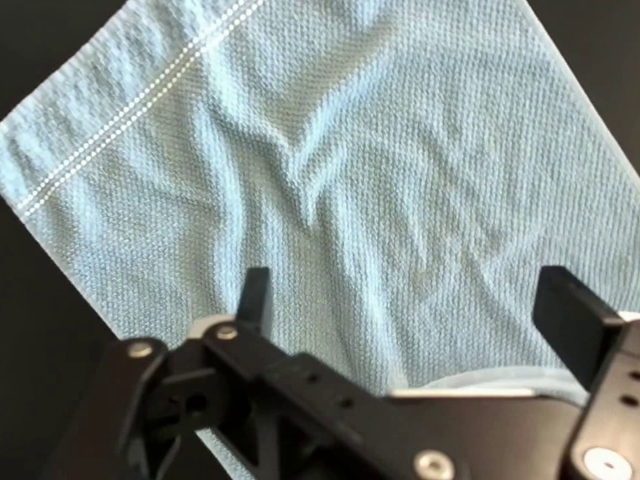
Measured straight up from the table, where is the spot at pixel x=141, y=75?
about 0.0 cm
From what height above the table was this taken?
about 39.0 cm
